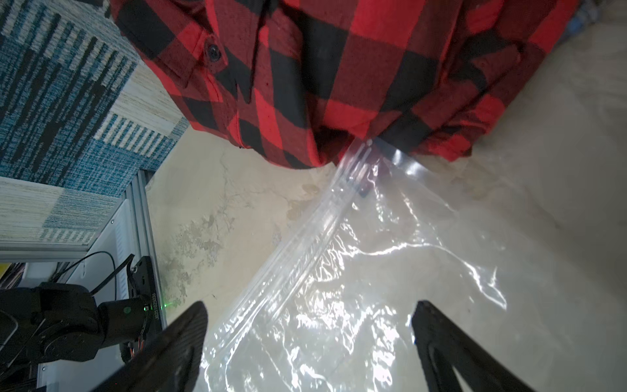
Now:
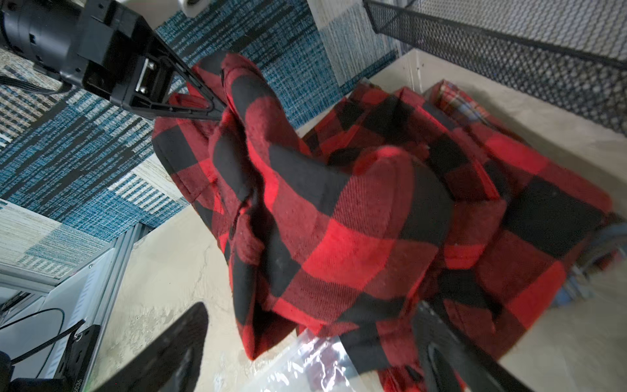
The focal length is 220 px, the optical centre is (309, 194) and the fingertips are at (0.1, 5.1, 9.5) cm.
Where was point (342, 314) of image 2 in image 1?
[388, 92]
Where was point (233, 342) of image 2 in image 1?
[278, 208]
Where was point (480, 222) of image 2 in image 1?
out of view
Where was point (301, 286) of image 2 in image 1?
[349, 64]
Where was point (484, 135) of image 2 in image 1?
out of view
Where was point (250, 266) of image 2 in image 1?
[296, 62]
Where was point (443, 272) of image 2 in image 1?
[468, 40]
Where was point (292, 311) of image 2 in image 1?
[342, 111]
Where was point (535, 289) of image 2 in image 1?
[554, 14]
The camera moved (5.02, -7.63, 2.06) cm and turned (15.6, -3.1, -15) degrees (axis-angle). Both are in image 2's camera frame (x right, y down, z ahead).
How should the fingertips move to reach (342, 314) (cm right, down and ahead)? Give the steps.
In image 1: (388, 92)
Lens distortion: small, but non-square pixels can throw off triangulation
Depth by eye ≈ 13.4 cm
Right of the camera ≈ 2.0 cm
Down from the camera ≈ 6.8 cm
From the fingertips = (right, down, depth) - fingertips = (2.0, 6.8, 13.4) - (0.1, 5.1, 9.5) = (1.9, 1.7, 3.9) cm
Between the fingers? no
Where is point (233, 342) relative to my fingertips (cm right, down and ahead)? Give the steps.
In image 1: (278, 208)
Lens distortion: small, but non-square pixels can throw off triangulation
Depth by eye ≈ 25.9 cm
Right of the camera ≈ -9.0 cm
Down from the camera ≈ 16.3 cm
From the fingertips = (right, down, depth) - fingertips = (-9.0, 16.3, 25.9) - (0.1, 5.1, 9.5) = (-9.1, 11.2, 16.4) cm
Between the fingers? no
